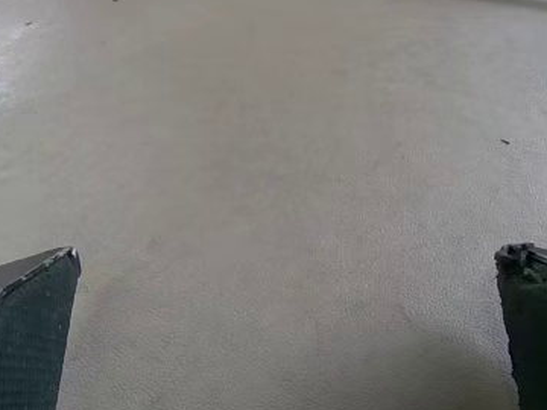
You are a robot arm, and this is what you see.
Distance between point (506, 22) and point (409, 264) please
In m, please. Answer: 0.111 m
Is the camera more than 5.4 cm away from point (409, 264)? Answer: yes
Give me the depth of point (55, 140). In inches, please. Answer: 6.5 in
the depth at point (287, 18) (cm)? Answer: 20.8 cm
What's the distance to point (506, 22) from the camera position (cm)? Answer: 19.4 cm
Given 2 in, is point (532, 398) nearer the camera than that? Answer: no
